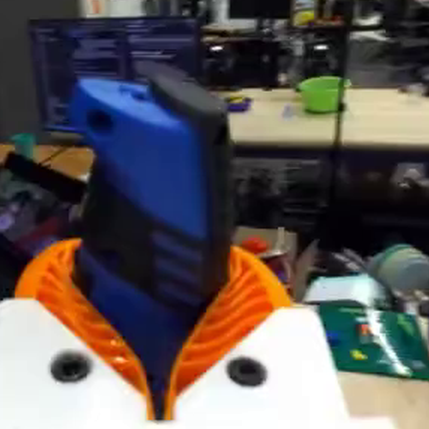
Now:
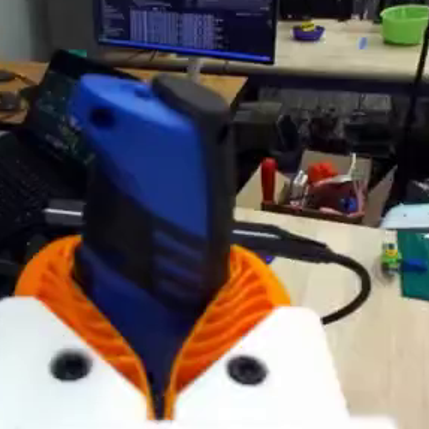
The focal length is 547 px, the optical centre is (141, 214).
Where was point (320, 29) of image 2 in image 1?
[248, 100]
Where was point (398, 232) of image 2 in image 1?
[319, 305]
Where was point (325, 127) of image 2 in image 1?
[262, 186]
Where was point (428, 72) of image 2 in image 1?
[344, 139]
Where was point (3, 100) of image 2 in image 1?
out of view
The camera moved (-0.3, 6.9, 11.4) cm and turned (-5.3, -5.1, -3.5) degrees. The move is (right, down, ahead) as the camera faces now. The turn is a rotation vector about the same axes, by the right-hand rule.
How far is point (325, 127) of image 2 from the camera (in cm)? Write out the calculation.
Same point in image 1: (262, 186)
Lens distortion: small
Corrected for the turn = (262, 186) rotated by (5.3, 5.1, 3.5) degrees = (319, 143)
Parallax in y = 143 - 127 = 16 px
Pixels from centre = 143 - 214 = -71 px
Depth = (focal length * move down - pixels from centre * move ahead) / parallax = (547 * 6.9 - (-71) * 11.4) / 16 = (3774.3 - (-809.4)) / 16 = 4583.7 / 16 = 286.5 cm
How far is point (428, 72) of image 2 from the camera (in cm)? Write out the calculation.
Same point in image 1: (344, 139)
Lens distortion: small
Corrected for the turn = (344, 139) rotated by (5.3, 5.1, 3.5) degrees = (412, 98)
Parallax in y = 98 - 72 = 26 px
Pixels from centre = 98 - 214 = -116 px
Depth = (focal length * move down - pixels from centre * move ahead) / parallax = (547 * 6.9 - (-116) * 11.4) / 26 = (3774.3 - (-1322.4)) / 26 = 5096.7 / 26 = 196.0 cm
